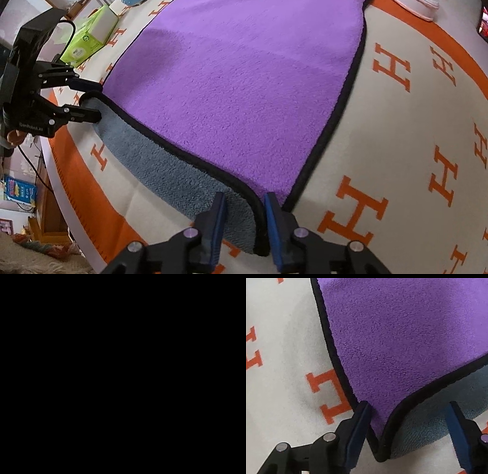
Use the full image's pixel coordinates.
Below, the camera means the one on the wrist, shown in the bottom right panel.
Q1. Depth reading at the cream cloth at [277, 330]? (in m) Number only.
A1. 0.145

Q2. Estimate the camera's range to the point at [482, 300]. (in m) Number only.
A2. 0.127

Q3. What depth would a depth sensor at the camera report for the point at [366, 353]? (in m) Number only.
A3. 0.133

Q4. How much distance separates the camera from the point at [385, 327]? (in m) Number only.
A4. 0.133

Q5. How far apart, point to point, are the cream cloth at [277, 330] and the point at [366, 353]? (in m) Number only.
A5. 0.092

